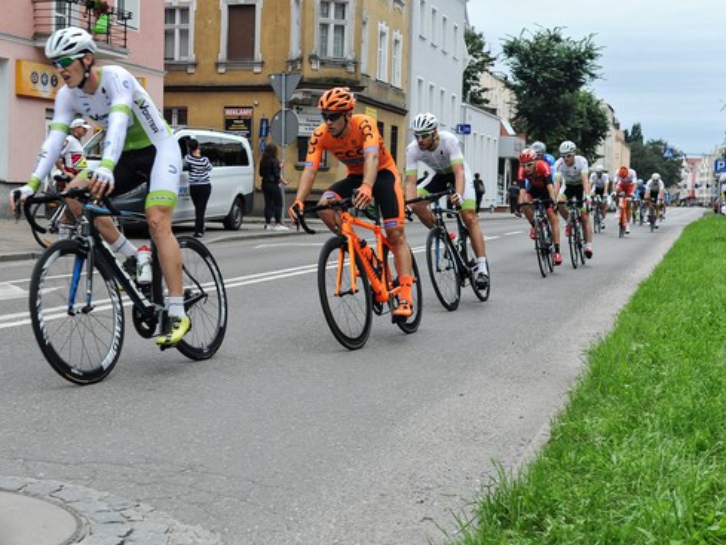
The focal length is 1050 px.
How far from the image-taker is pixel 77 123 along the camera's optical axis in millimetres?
16096

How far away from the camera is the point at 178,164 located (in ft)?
21.2

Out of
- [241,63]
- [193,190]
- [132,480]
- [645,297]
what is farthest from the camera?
[241,63]

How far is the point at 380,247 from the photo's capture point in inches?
322

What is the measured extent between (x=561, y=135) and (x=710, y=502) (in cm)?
6767

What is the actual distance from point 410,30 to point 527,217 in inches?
1332

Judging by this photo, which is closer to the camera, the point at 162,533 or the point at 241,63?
the point at 162,533

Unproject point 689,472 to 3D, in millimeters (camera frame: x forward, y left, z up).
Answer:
(3919, -1181, -725)

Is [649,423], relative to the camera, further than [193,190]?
No

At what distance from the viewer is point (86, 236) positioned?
5.95 m

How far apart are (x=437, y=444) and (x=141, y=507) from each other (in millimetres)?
1728

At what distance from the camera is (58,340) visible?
5776 millimetres

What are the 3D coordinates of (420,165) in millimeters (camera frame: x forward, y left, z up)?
(10478, -573, 1063)

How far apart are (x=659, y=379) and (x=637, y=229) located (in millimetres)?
28795

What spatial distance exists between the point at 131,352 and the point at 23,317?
1.75 metres

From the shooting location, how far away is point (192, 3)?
3936 cm

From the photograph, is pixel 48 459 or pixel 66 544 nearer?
pixel 66 544

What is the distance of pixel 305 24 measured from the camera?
37.8 m

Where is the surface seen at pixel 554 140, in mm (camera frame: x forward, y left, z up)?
(69162, -12455, 8628)

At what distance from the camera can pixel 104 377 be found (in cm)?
614

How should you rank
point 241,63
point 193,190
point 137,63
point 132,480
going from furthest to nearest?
point 241,63, point 137,63, point 193,190, point 132,480

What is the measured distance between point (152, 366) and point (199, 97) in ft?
111

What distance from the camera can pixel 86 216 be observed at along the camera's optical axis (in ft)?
19.5
